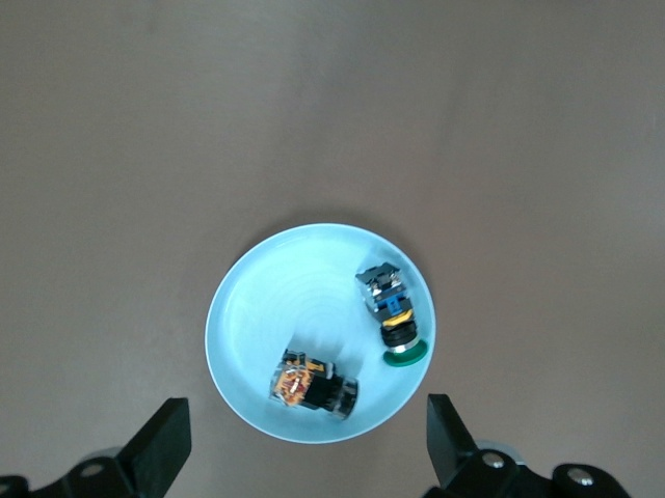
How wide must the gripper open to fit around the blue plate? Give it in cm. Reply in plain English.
I'd say 18.4 cm.
